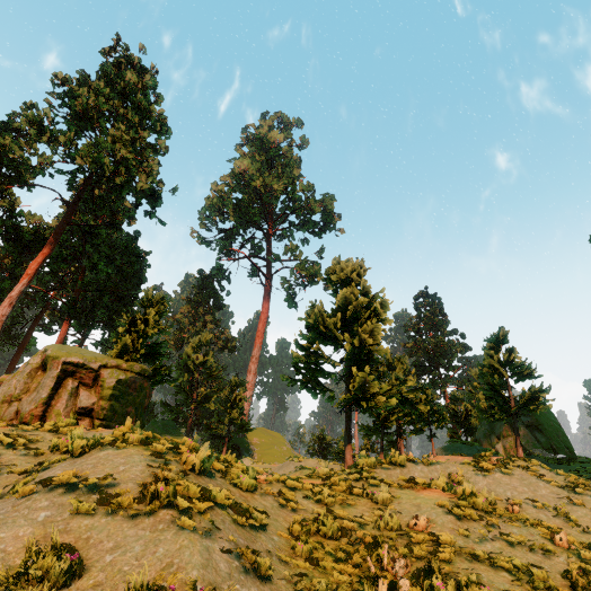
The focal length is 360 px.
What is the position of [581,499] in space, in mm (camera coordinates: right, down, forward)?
(9000, 6398, 11160)

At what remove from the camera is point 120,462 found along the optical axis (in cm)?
662

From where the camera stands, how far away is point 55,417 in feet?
35.6

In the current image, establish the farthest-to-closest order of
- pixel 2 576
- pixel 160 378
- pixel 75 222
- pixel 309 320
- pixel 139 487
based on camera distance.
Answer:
pixel 75 222 → pixel 309 320 → pixel 160 378 → pixel 139 487 → pixel 2 576

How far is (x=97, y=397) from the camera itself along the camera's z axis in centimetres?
1155

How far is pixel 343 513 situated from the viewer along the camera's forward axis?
801 cm

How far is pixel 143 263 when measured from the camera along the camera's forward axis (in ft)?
138

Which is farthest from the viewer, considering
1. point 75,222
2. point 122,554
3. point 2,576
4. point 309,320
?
point 75,222

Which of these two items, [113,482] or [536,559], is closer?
[113,482]

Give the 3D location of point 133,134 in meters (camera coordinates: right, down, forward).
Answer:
(-12.01, -11.96, 27.10)

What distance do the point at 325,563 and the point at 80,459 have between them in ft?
15.8

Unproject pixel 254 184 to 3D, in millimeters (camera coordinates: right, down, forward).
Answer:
(-5560, -15143, 49284)

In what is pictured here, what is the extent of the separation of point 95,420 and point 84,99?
23.2 metres

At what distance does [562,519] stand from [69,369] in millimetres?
15124

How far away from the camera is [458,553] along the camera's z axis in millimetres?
6659

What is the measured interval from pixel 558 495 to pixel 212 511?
11451mm

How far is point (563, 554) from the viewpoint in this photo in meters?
7.21

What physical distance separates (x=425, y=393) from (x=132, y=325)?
14.4 meters

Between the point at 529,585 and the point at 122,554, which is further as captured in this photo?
the point at 529,585

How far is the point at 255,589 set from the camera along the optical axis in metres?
4.58

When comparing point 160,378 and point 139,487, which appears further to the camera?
point 160,378

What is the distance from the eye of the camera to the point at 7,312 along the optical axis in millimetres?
22234

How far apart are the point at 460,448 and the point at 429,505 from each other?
13.3 metres
